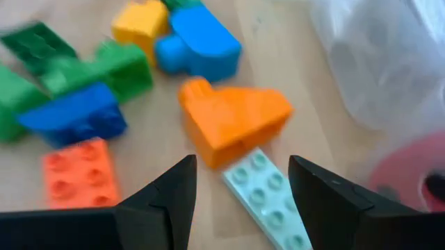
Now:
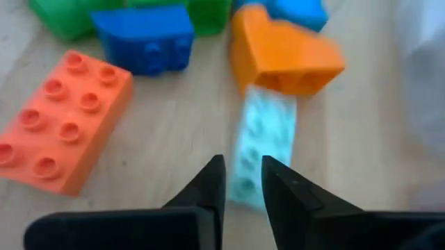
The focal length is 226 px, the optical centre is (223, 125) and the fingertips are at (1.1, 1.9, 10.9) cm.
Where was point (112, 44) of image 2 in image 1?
[48, 136]
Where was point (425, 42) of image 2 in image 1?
[338, 38]
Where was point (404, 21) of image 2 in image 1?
[316, 18]
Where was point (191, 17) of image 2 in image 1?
[112, 87]
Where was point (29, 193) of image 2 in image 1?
out of view
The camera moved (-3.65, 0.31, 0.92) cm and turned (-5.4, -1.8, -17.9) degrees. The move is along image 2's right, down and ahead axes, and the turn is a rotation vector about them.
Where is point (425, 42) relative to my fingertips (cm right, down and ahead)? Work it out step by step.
Match in image 1: (338, 38)
Lens distortion: small
Corrected for the turn = (338, 38) rotated by (5.4, 1.8, 17.9) degrees = (377, 55)
Shift in x = 377 - 425 = -48 px
Pixels from centre = 377 - 223 = 154 px
Depth = (focal length * move right - pixels from centre * move ahead) / shift = (226 * (-3.65) - 154 * 0.92) / (-48) = (-824.9 - 141.68) / (-48) = -966.58 / (-48) = 20.1 cm
Right of the camera ~ 18.2 cm
Down from the camera ~ -7.6 cm
Offset = (right, down, depth) - fingertips = (18.2, -7.6, 20.1) - (1.1, 1.9, 10.9) = (17.1, -9.5, 9.2) cm
Between the fingers? no
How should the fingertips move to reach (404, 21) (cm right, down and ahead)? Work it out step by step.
Match in image 1: (316, 18)
Lens distortion: small
Corrected for the turn = (316, 18) rotated by (5.4, 1.8, 17.9) degrees = (362, 27)
Shift in x = 362 - 404 = -42 px
Pixels from centre = 362 - 223 = 139 px
Depth = (focal length * move right - pixels from centre * move ahead) / shift = (226 * (-3.65) - 139 * 0.92) / (-42) = (-824.9 - 127.88) / (-42) = -952.78 / (-42) = 22.7 cm
Right of the camera ~ 18.4 cm
Down from the camera ~ -10.6 cm
Offset = (right, down, depth) - fingertips = (18.4, -10.6, 22.7) - (1.1, 1.9, 10.9) = (17.3, -12.5, 11.8) cm
Between the fingers? no
